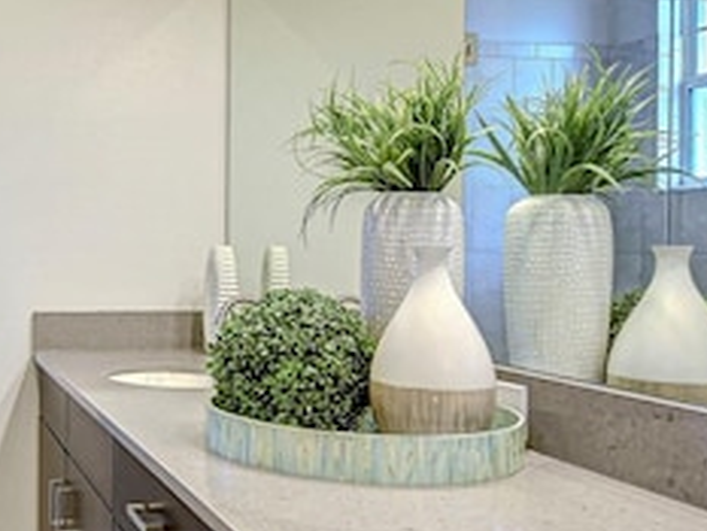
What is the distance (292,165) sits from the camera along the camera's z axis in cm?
241

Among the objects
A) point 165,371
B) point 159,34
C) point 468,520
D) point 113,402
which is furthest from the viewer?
point 159,34

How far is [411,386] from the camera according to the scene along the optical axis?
1.34m

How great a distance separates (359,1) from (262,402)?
1095mm

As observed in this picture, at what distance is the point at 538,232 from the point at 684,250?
0.25 meters

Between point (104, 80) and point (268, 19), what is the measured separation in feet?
1.58

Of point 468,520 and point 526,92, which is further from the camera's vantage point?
point 526,92

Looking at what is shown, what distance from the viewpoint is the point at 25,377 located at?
255cm

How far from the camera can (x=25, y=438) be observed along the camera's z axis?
8.43 feet

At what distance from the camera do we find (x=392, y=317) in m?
1.51

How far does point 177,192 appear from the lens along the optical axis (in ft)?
8.96

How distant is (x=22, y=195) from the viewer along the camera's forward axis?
2545 millimetres

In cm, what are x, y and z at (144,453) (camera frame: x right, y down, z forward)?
(-30, 27, 139)

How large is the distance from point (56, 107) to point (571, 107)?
158cm

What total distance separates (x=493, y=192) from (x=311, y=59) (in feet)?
2.88

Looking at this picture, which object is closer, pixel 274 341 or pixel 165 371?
pixel 274 341

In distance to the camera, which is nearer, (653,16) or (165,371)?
(653,16)

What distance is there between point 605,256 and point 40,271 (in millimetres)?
1635

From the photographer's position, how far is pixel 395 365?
1364 mm

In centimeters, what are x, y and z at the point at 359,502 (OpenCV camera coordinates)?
(0, 28, 118)

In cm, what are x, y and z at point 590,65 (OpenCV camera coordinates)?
(32, -28, 145)

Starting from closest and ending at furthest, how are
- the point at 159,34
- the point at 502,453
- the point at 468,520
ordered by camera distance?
the point at 468,520 < the point at 502,453 < the point at 159,34

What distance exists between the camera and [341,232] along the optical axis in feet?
7.60
